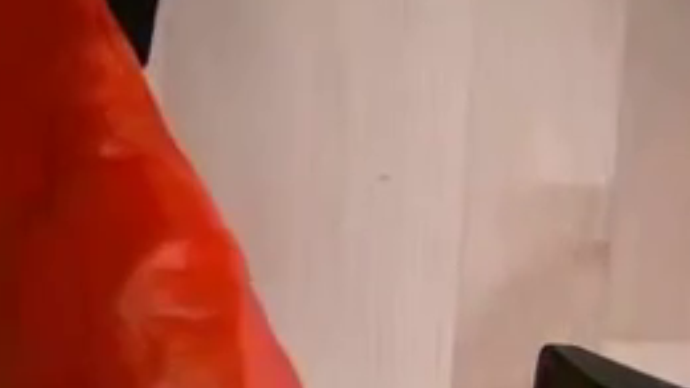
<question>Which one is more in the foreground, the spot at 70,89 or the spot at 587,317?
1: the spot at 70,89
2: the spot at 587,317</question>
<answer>1</answer>
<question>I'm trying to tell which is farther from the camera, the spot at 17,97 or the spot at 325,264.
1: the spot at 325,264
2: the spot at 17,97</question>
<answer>1</answer>
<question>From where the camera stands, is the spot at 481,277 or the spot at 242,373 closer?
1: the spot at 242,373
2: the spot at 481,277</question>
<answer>1</answer>
